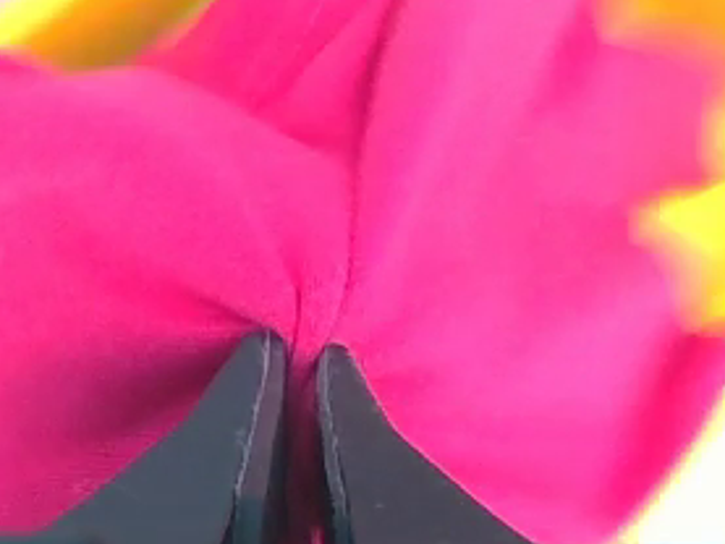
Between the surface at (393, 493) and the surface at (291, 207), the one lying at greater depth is the surface at (291, 207).
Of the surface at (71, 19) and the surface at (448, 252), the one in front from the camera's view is the surface at (448, 252).
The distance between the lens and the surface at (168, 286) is 16.1 cm.
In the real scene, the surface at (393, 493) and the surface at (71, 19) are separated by 28.2 cm, point to point.
